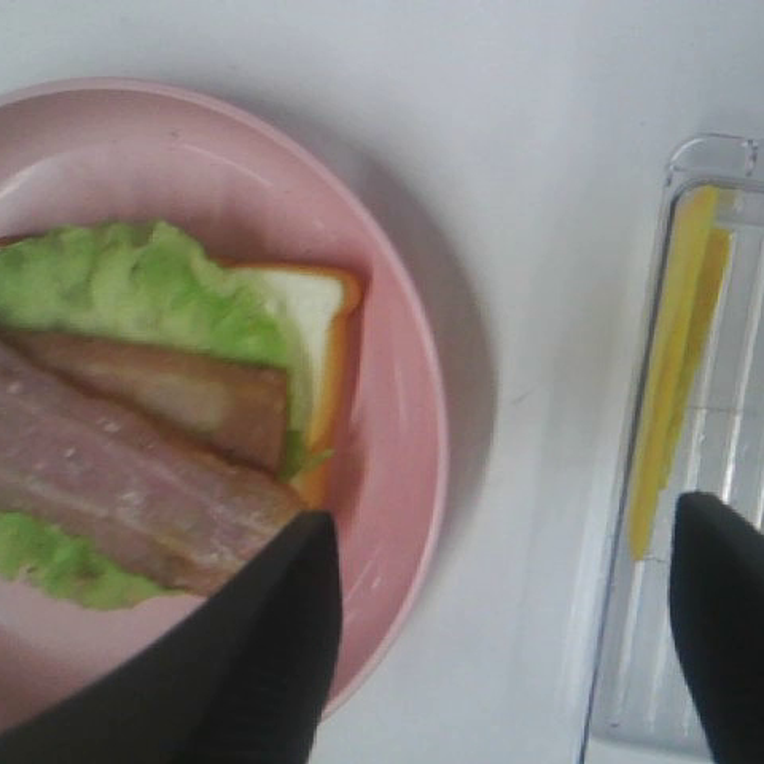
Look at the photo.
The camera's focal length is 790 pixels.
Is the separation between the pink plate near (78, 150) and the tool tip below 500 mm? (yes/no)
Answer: yes
